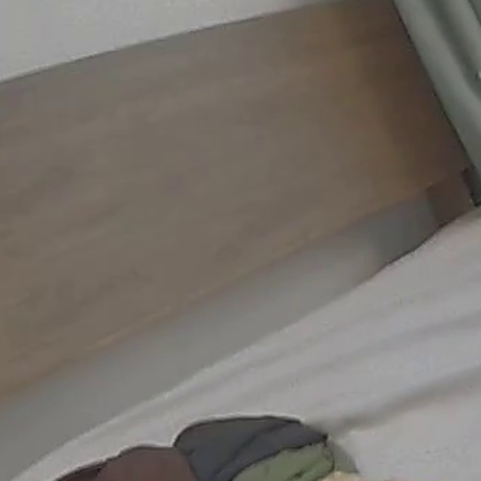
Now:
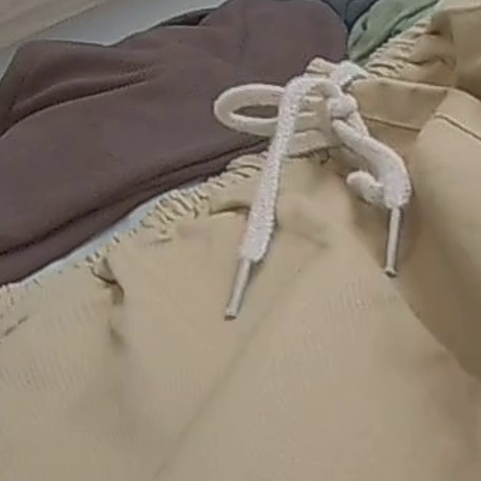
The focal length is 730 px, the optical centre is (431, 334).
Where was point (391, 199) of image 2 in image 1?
out of view
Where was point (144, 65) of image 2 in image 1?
out of view
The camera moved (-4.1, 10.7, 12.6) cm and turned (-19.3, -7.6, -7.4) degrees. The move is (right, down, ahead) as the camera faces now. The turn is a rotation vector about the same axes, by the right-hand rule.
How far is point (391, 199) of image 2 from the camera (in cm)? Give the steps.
In image 1: out of view, so can't triangulate
Estimated depth ≈ 21.1 cm
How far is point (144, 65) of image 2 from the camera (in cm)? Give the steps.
In image 1: out of view, so can't triangulate
Estimated depth ≈ 38.4 cm
